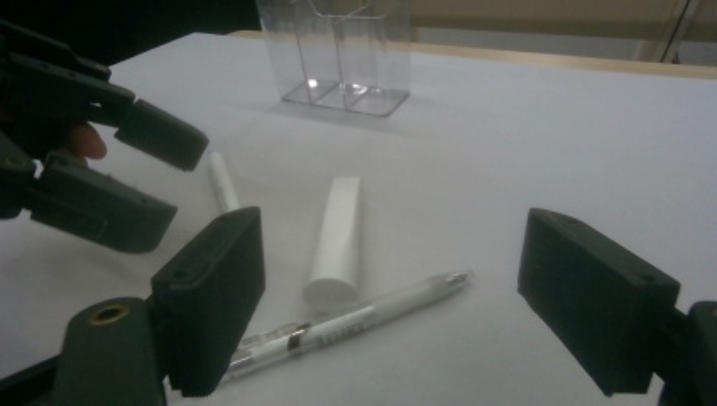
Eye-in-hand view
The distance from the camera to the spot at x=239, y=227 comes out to 8.4 cm.
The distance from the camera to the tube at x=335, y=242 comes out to 19.1 cm.
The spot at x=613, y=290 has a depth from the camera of 6.9 cm.
